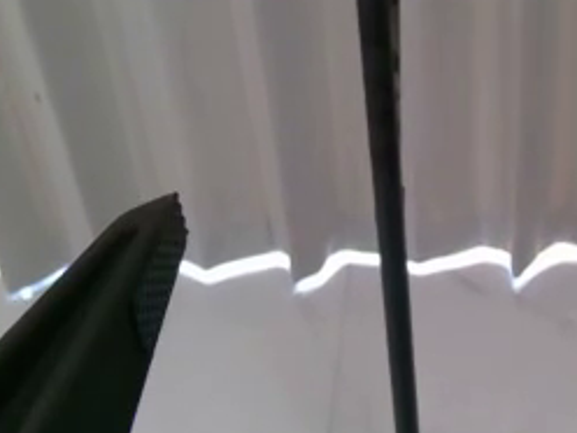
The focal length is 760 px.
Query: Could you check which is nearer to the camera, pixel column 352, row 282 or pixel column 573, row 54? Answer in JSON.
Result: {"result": "pixel column 573, row 54"}
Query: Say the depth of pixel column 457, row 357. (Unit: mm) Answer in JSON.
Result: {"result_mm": 1185}
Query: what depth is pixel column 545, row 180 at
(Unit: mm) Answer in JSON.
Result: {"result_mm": 1217}
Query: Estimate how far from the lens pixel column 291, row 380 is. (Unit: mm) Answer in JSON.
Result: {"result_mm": 1190}
